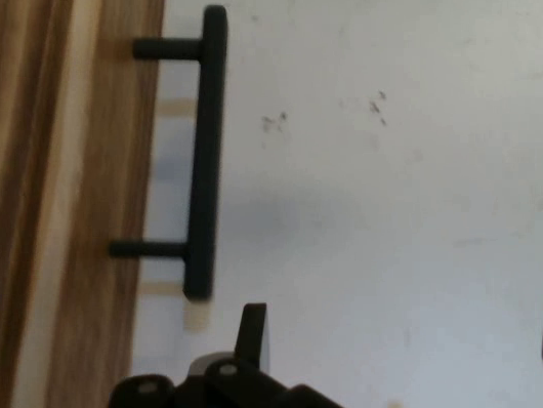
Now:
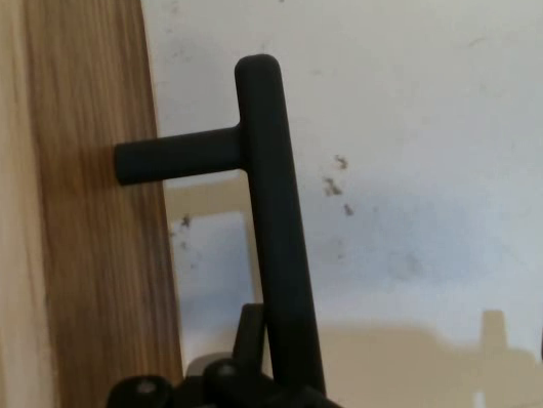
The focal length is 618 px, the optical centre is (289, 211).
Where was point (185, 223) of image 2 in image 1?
[284, 118]
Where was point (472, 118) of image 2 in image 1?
[465, 81]
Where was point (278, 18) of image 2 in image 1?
[356, 15]
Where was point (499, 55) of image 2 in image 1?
[484, 50]
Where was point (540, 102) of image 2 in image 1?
[505, 77]
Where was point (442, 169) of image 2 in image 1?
[443, 106]
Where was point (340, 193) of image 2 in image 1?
[380, 112]
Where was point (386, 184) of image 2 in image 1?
[409, 110]
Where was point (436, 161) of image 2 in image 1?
[440, 102]
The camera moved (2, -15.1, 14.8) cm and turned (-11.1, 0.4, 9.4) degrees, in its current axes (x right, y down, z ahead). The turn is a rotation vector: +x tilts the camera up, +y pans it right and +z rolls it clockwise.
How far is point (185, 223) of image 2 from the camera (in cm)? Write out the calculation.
Match in image 1: (284, 118)
Lens distortion: small
Without the rotation = (284, 118) rotated by (11.1, -0.4, -9.4) degrees = (253, -7)
Disparity in y = -7 - 223 = -230 px
Pixels from centre = -7 - 211 = -218 px
Depth = (focal length × move down - pixels from centre × move ahead) / disparity = (618 × (-15.1) - (-218) × 14.8) / (-230) = (-9331.8 - (-3226.4)) / (-230) = -6105.4 / (-230) = 26.5 cm
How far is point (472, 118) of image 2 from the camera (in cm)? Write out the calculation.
Match in image 1: (465, 81)
Lens distortion: small
Without the rotation = (465, 81) rotated by (11.1, -0.4, -9.4) degrees = (437, -80)
Disparity in y = -80 - 118 = -198 px
Pixels from centre = -80 - 211 = -291 px
Depth = (focal length × move down - pixels from centre × move ahead) / disparity = (618 × (-15.1) - (-291) × 14.8) / (-198) = (-9331.8 - (-4306.8)) / (-198) = -5025 / (-198) = 25.4 cm
